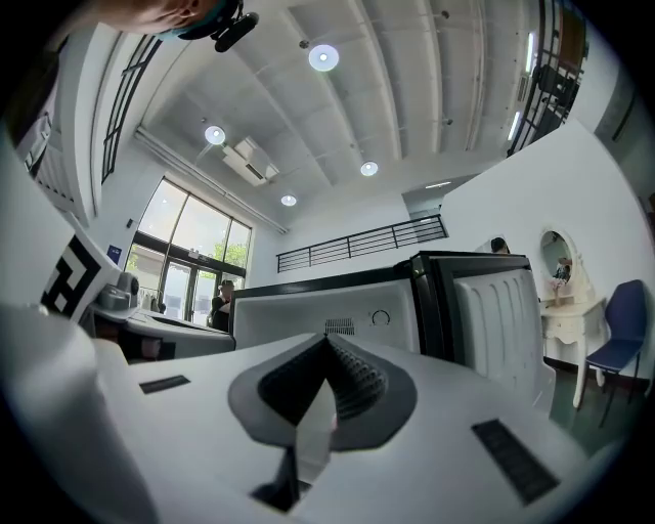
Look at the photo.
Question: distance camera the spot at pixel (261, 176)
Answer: Estimated at 162.7in.

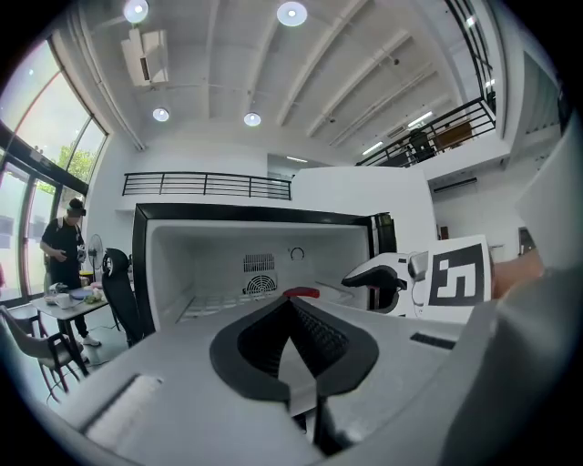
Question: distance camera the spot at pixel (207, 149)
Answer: Estimated at 149.0in.

